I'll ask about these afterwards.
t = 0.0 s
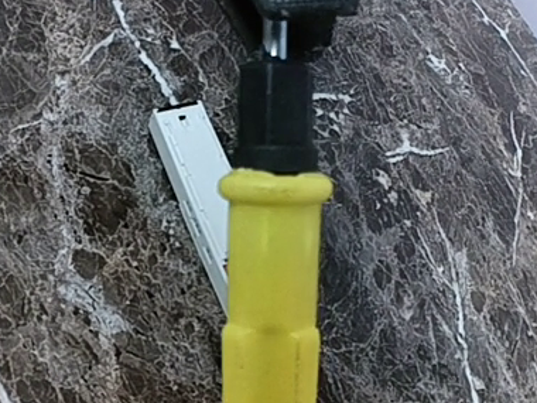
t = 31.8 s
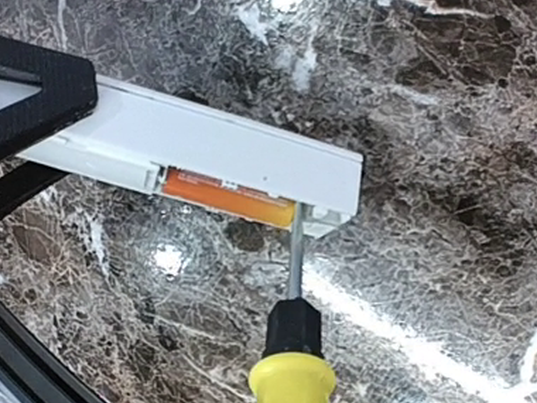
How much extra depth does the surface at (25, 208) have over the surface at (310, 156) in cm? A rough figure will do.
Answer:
9 centimeters
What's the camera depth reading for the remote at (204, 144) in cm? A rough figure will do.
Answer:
13 centimeters
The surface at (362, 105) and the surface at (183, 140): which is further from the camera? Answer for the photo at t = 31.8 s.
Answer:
the surface at (362, 105)
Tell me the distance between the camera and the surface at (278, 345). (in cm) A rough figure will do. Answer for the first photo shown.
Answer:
8 centimeters
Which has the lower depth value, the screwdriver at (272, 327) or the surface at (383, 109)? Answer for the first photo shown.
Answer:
the screwdriver at (272, 327)
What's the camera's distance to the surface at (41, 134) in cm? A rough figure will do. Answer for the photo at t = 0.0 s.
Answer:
25 centimeters
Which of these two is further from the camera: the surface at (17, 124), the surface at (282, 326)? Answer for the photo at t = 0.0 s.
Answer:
the surface at (17, 124)
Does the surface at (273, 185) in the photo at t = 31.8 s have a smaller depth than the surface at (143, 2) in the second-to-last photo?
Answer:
yes
